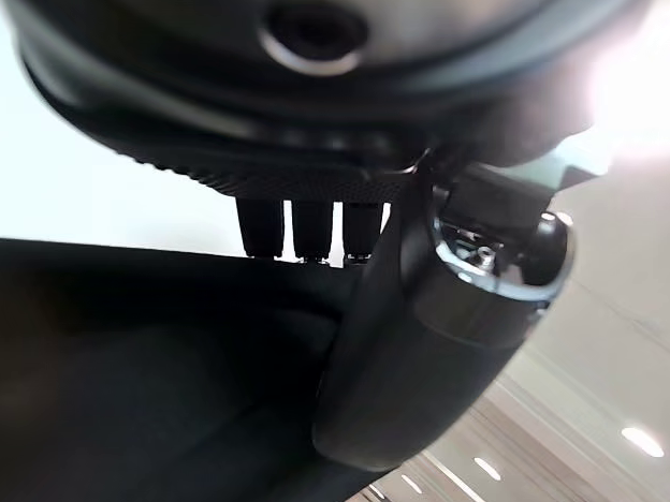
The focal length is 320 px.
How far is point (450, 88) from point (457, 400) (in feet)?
0.218

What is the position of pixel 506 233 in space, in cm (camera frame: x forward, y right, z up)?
(6.3, 3.4, 0.3)

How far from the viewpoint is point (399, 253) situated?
6.3cm

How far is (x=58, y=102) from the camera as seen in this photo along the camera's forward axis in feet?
0.189

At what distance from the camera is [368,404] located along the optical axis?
0.082 metres

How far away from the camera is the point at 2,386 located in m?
0.140

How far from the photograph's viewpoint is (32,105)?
21.6 cm

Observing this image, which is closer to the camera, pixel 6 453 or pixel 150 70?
pixel 150 70

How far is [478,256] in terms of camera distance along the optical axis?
6.1cm

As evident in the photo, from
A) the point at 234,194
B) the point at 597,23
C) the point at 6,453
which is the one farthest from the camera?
the point at 6,453

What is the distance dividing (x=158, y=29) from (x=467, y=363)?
2.96 inches

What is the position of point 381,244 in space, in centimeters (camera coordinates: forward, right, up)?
(7.1, 1.0, 0.1)

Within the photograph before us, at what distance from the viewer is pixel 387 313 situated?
0.067 metres

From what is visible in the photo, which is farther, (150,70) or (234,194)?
(234,194)

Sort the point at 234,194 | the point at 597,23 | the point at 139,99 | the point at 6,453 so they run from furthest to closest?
the point at 6,453 → the point at 234,194 → the point at 139,99 → the point at 597,23

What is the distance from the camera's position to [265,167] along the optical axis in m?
0.070

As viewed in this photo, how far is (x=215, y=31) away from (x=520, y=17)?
37mm

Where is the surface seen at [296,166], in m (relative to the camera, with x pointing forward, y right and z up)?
(0.067, -0.008, 0.017)

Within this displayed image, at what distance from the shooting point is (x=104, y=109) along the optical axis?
0.058 m

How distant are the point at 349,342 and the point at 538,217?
0.050 meters

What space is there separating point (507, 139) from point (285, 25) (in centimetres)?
3.7
